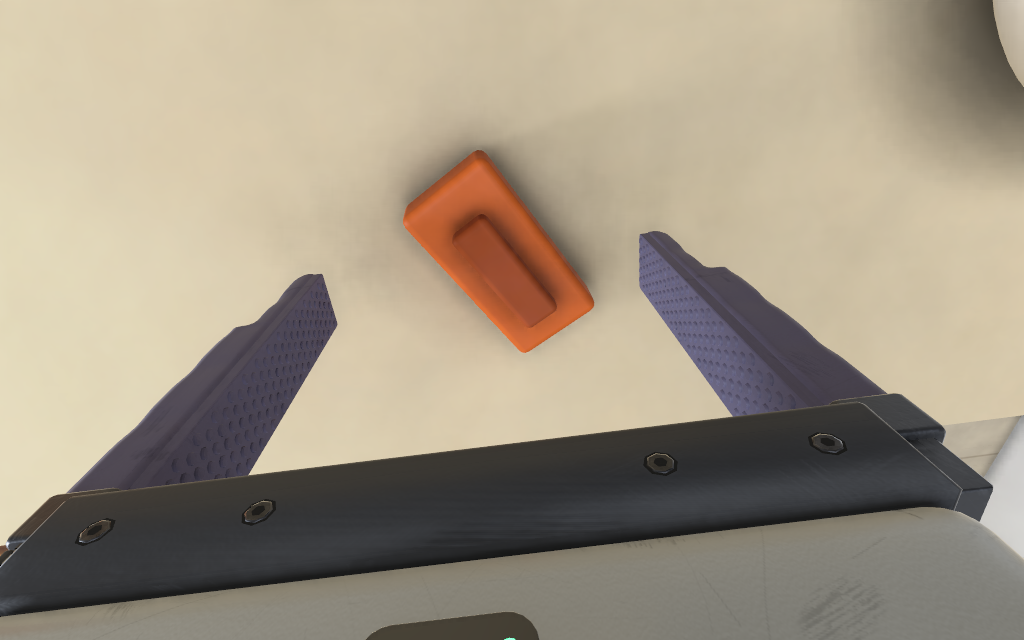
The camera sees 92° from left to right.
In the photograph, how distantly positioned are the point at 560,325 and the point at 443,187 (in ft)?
0.280

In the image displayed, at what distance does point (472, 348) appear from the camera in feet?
0.882

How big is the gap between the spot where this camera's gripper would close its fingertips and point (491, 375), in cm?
8.6

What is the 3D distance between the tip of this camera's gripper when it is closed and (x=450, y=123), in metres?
0.068

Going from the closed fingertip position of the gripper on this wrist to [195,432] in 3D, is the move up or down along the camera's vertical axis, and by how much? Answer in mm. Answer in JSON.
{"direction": "down", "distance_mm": 42}

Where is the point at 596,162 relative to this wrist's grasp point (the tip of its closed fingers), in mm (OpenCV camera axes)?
(50, -54, 17)

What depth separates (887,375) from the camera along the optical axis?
12.24 inches

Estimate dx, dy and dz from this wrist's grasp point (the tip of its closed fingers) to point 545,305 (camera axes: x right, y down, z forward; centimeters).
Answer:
(2.6, 1.0, 1.5)

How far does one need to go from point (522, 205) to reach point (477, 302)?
4.9cm

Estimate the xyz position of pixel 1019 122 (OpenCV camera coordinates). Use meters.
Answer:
(0.240, -0.093, 0.235)

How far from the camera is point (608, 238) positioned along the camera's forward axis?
0.244m

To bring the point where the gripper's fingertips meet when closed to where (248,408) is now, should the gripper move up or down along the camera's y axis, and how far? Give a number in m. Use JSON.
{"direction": "down", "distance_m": 0.041}

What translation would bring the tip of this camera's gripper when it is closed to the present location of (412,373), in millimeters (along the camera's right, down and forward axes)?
(-43, 46, 66)

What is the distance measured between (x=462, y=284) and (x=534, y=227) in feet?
0.135

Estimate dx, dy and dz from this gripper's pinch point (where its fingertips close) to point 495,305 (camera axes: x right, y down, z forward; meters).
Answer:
(0.004, 0.010, 0.024)

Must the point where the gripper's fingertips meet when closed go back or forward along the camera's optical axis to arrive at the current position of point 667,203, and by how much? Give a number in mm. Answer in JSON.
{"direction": "forward", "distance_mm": 31}

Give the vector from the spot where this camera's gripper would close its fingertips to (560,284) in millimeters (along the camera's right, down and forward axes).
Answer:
(34, 0, 22)

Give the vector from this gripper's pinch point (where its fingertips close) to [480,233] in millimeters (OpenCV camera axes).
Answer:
(-1, -19, -5)

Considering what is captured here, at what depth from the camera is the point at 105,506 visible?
0.077 metres

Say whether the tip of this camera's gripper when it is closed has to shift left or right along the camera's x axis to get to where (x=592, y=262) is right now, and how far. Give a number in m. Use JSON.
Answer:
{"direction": "right", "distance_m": 0.052}
